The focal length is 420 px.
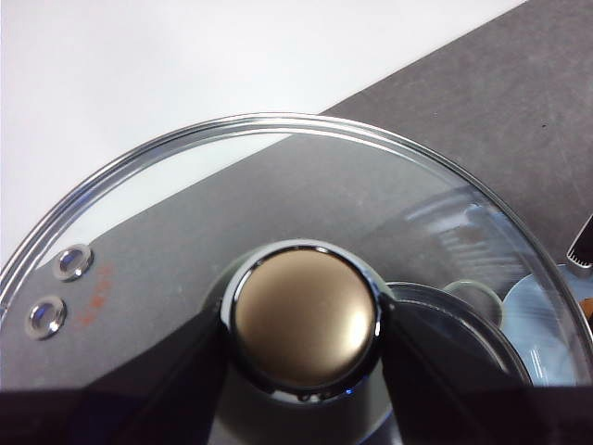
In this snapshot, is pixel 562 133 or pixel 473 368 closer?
pixel 473 368

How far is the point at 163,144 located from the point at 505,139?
67.5 cm

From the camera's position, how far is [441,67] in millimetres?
856

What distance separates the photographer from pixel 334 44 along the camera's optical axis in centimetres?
74.7

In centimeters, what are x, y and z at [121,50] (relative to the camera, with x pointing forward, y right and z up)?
(59.8, -25.7, 24.4)

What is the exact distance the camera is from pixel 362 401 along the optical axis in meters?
0.118

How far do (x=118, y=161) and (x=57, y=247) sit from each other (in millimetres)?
49

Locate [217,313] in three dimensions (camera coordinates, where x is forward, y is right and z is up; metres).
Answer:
(0.114, -0.023, -0.025)

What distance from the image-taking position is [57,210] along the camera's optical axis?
0.191 m

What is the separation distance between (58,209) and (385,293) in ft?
0.501

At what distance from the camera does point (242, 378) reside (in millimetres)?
118

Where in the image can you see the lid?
[186, 205]

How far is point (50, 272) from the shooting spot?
7.66 inches

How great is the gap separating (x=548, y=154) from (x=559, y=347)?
61.5 cm

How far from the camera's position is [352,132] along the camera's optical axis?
0.678ft

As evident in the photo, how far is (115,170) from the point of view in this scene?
0.195 m

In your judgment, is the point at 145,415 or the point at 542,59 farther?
the point at 542,59

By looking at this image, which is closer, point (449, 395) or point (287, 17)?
point (449, 395)
